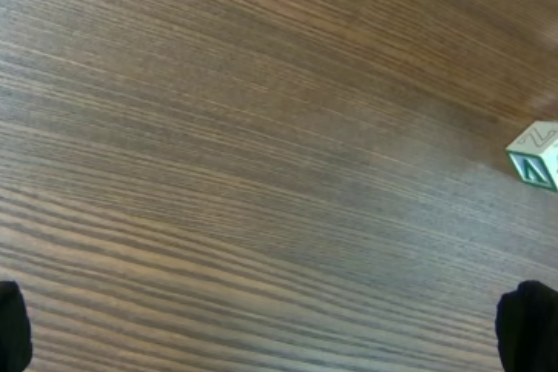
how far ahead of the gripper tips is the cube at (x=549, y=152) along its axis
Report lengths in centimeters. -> 18.4 cm
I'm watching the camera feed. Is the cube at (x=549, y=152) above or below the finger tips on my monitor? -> above
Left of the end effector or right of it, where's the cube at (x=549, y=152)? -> right
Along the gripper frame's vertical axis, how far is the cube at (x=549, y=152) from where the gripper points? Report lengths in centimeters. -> 6.6 cm down
